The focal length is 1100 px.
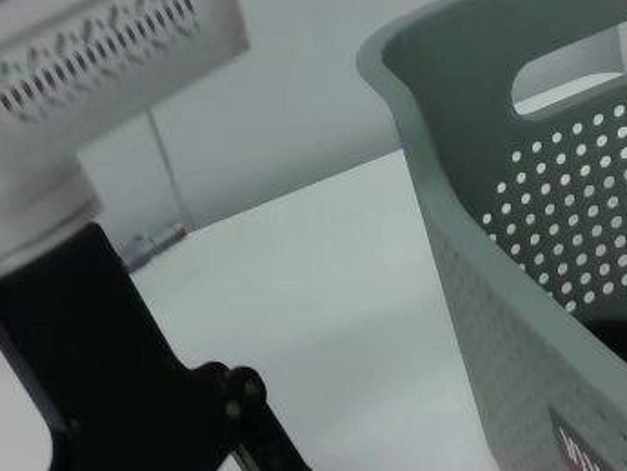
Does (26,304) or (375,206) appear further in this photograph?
(375,206)

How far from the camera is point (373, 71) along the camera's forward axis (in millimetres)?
385

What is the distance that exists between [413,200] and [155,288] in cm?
17.4

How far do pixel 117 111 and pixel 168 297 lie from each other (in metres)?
0.388

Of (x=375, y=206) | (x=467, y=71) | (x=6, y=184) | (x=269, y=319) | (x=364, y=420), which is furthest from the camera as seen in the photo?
(x=375, y=206)

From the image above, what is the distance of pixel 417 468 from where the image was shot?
1.630 feet

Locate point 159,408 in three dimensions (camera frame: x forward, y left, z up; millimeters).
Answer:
(353, 49, -55)

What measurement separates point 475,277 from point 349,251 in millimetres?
340

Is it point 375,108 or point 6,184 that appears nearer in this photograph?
point 6,184

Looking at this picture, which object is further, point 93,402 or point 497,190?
point 497,190

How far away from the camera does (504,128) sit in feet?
1.499

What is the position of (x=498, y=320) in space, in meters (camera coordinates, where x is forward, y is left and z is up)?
(0.354, -0.059, -0.027)

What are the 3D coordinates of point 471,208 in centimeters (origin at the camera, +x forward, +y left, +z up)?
(46.6, -6.7, 1.2)

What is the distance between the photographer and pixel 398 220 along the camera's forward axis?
2.257 ft

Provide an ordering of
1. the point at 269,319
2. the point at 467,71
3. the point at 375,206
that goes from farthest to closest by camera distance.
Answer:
the point at 375,206
the point at 269,319
the point at 467,71

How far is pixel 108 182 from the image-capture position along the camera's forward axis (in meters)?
0.757

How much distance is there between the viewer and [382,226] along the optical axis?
2.262ft

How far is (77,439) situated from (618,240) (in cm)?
26.9

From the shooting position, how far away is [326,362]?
583 millimetres

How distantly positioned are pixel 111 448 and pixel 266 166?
17.84 inches

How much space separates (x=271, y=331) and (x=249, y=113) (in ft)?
0.649

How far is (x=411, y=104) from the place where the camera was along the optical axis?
1.182 feet

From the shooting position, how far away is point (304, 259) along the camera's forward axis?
26.84 inches
